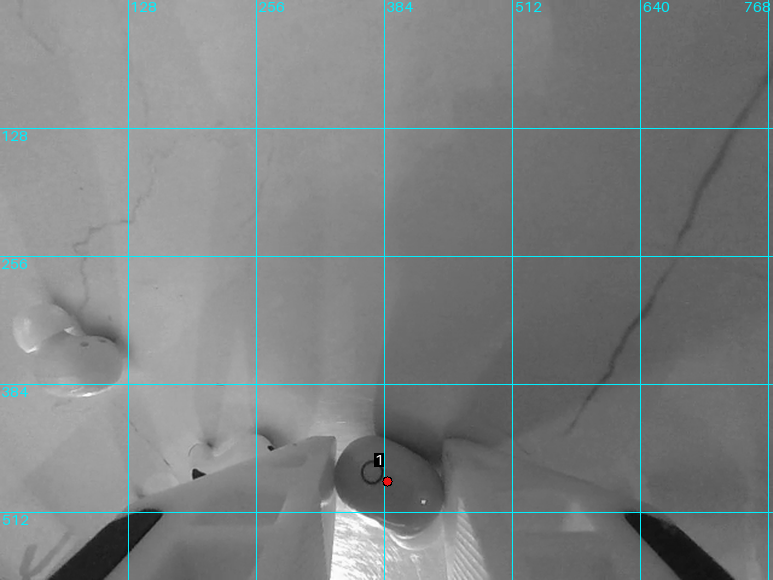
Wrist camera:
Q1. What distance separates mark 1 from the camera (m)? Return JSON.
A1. {"estimate_m": 0.088}

